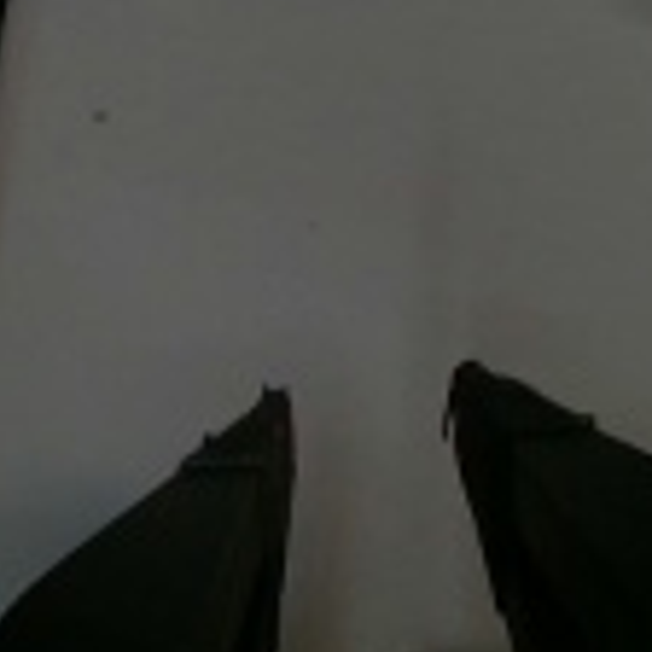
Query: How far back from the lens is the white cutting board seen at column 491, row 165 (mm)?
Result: 203
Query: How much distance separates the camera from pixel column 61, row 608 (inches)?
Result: 3.4
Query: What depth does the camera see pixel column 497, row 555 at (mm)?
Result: 128
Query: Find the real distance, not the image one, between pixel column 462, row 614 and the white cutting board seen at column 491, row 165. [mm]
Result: 74
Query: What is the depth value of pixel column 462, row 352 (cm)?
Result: 19.5
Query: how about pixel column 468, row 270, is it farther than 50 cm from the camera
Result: No.
